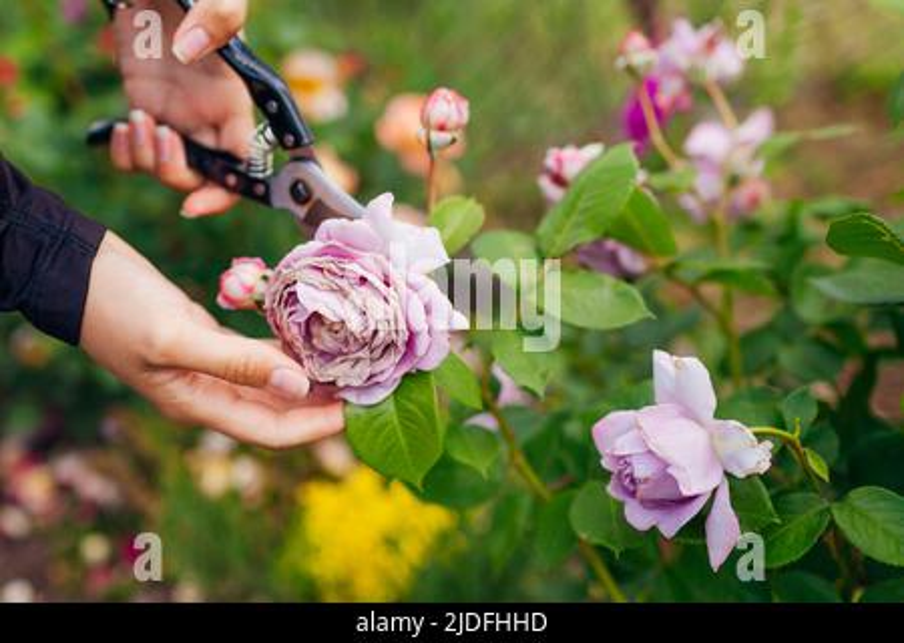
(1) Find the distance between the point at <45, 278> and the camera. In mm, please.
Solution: 852 millimeters
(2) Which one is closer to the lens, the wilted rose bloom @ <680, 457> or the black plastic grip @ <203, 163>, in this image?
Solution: the wilted rose bloom
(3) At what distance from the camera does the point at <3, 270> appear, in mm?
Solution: 857 millimeters
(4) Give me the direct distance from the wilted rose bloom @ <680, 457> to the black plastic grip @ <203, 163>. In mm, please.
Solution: 340 millimeters
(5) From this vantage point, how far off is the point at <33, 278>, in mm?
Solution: 853 millimeters
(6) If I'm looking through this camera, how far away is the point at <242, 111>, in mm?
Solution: 965 millimeters
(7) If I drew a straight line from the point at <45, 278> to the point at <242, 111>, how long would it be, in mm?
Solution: 169 millimeters
